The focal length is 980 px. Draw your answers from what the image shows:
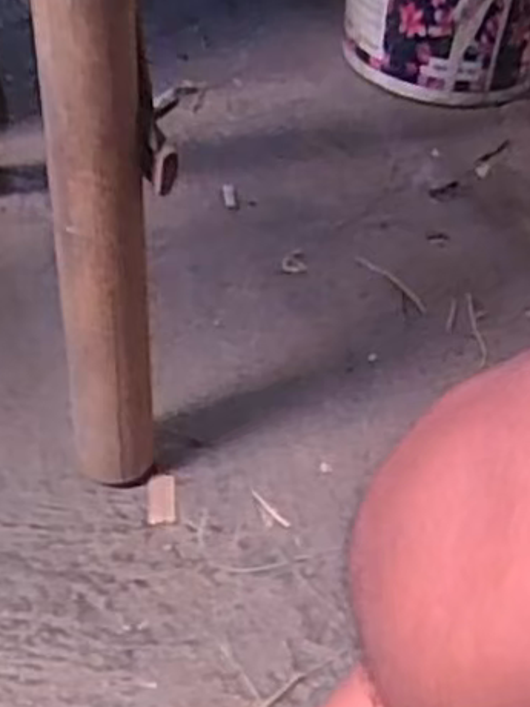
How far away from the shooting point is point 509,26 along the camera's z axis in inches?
49.20

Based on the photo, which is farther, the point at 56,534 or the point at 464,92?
the point at 464,92

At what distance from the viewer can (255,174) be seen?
1143 millimetres

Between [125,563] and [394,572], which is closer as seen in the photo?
[394,572]

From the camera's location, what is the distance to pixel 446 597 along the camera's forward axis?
23.1 cm

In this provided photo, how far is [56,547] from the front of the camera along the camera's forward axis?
0.730 meters

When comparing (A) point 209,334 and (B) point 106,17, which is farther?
(A) point 209,334

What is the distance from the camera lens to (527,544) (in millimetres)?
214

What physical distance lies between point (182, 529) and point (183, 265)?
0.331 meters

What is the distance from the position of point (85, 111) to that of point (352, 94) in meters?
0.785

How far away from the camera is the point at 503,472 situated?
0.227 metres

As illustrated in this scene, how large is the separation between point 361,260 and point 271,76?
409 mm

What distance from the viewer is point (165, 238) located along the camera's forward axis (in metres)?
1.025

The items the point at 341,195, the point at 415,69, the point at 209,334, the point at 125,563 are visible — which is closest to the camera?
the point at 125,563

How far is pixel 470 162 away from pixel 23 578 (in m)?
0.778

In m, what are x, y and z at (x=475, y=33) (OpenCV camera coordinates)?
(0.264, -0.399, 1.244)

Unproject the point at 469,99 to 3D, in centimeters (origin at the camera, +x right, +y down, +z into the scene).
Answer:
(27.1, -33.4, 130.6)

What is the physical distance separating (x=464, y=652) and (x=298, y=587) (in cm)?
50.5

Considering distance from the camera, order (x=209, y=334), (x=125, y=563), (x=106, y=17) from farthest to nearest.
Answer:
1. (x=209, y=334)
2. (x=125, y=563)
3. (x=106, y=17)

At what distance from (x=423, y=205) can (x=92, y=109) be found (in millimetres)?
632

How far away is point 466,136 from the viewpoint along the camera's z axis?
49.64 inches

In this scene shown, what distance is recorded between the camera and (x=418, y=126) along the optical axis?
4.166 feet

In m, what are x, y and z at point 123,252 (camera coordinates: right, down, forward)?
(-0.092, -0.065, 0.654)
